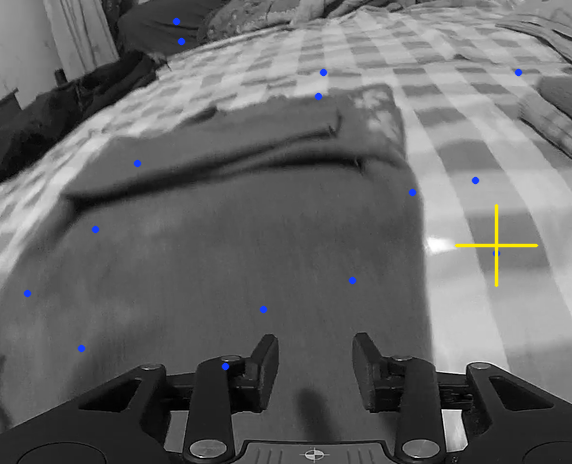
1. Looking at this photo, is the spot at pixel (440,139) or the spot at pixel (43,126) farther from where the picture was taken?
The spot at pixel (43,126)
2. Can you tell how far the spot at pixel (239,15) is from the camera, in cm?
160.1 centimeters
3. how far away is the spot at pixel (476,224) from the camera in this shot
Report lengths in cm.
24.0 centimeters
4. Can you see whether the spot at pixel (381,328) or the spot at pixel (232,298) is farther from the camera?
The spot at pixel (232,298)
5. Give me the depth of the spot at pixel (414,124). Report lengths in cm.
38.7 centimeters
